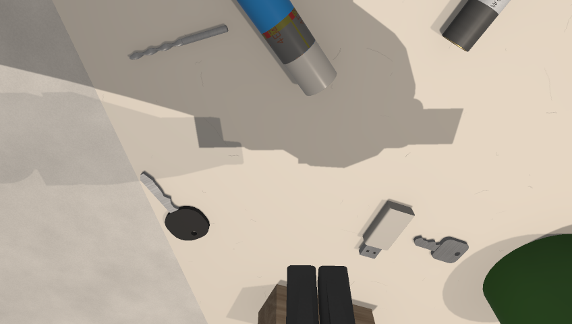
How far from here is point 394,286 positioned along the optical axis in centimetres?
26.4

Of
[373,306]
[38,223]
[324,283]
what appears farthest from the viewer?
[373,306]

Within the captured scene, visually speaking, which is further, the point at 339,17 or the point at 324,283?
the point at 339,17

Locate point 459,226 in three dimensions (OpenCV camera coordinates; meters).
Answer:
(0.119, 0.044, 0.230)

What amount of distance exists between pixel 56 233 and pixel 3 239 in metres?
0.039

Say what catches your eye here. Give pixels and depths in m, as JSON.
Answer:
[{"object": "battery", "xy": [291, 42], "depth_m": 0.144}, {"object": "plug", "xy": [386, 229], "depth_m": 0.219}, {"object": "key", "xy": [444, 248], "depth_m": 0.237}]

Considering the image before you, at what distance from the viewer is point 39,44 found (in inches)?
6.36

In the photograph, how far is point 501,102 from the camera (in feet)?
0.591

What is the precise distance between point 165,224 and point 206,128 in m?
0.077

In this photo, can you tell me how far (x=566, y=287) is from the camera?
20.8 centimetres

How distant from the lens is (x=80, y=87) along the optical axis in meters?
0.173

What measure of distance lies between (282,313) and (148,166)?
0.140 m

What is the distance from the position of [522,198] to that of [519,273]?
0.184 ft

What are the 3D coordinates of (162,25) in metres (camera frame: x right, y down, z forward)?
(-0.058, -0.064, 0.157)

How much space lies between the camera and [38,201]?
0.702 ft

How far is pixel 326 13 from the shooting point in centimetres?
15.5

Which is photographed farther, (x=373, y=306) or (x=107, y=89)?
(x=373, y=306)

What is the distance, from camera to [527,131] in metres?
0.190
